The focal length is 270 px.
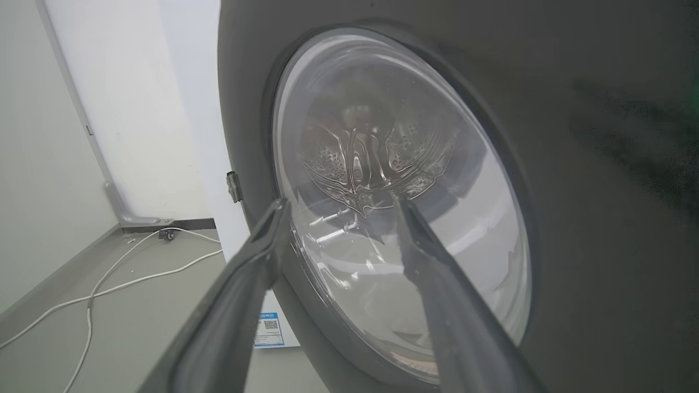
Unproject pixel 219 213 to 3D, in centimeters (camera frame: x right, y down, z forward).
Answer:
(-22.0, 4.1, 45.7)

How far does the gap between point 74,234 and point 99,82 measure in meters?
0.53

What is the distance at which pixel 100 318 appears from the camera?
2.453 feet

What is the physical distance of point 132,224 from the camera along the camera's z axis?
109.2 centimetres

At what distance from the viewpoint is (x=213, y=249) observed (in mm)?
1020

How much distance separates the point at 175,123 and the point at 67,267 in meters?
0.61

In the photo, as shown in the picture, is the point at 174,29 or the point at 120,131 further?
the point at 120,131

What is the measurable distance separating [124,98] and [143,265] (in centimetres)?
59.5

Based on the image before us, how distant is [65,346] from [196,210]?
570mm

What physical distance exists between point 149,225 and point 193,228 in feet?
0.54

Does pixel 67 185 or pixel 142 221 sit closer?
pixel 67 185

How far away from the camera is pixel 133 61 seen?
0.85 metres

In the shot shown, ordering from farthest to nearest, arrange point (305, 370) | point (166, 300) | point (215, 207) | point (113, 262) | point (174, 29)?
point (113, 262) → point (166, 300) → point (305, 370) → point (215, 207) → point (174, 29)

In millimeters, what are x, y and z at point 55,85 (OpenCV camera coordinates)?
(-944, -337, 812)

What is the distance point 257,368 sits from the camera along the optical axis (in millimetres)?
594

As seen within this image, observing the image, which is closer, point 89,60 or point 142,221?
point 89,60

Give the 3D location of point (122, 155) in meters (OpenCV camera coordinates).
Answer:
(-0.852, -0.128, 0.989)

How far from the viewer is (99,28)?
800 mm

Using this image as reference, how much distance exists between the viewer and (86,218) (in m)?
0.94

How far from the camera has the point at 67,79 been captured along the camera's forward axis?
2.788 feet

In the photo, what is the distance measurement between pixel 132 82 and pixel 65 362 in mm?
840

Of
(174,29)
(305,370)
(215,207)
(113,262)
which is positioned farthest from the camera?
(113,262)

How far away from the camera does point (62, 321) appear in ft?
2.41
